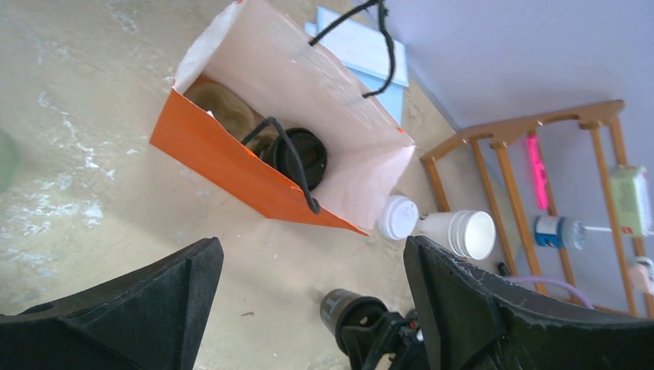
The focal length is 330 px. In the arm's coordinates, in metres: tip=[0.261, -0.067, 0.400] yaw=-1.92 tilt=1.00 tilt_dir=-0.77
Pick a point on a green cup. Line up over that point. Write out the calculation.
Green cup: pixel (10, 159)
Spot straight below the gripper: (182, 215)
Offset right in the picture ≈ -0.186 m
Offset up in the picture ≈ 0.066 m
Picture right, in the arm's axes = (cos(yaw), sin(yaw)) = (cos(-1.92), sin(-1.92)) = (-0.342, -0.940)
Picture up, in the arm's axes = (-sin(yaw), cos(yaw)) = (0.940, -0.342)
Move = offset right × picture right + offset up × picture up = -0.186 × (-0.342, -0.940) + 0.066 × (0.940, -0.342) = (0.126, 0.152) m
Goal = tip + move = (0.261, -0.067) + (0.126, 0.152) = (0.387, 0.085) m
Distance to move = √(0.126² + 0.152²) = 0.197 m
Lined up to begin with (within 0.02 m)? 0.197 ≥ 0.02, so no
